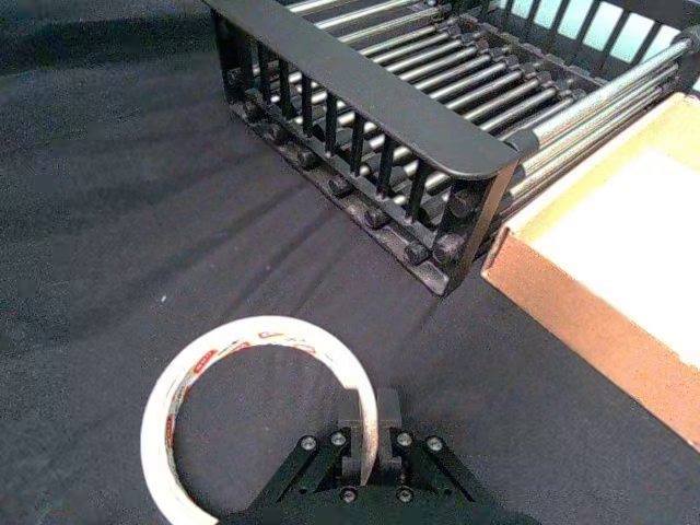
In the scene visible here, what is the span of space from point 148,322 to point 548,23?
17.10 inches

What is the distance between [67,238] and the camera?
0.236 m

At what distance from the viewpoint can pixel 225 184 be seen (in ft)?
0.884

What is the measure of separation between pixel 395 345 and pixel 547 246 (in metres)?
0.112

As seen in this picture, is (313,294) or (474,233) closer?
(474,233)

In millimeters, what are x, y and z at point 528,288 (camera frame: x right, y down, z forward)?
(87, 9, 211)

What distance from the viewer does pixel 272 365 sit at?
19.7 centimetres

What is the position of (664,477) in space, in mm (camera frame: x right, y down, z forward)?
(128, 86, 175)

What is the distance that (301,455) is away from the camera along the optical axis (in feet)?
0.486

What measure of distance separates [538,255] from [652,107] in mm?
178

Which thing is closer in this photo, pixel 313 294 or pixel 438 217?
pixel 313 294

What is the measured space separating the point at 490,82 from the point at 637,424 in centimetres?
27.5

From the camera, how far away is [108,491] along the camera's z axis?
0.162m

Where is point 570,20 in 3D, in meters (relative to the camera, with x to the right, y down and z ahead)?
(0.208, -0.238, 0.407)

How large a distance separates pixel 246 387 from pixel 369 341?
0.197 feet

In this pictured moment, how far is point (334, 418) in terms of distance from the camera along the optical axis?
18.3 centimetres

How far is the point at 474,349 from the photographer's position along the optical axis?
0.207 meters

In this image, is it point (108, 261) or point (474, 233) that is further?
point (108, 261)

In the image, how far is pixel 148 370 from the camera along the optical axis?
0.192m

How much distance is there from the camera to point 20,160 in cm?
27.4

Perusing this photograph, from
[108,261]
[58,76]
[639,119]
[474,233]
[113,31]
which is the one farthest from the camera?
[113,31]

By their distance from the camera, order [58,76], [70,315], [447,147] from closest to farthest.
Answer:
[447,147] → [70,315] → [58,76]

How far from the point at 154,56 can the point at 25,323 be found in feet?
0.858
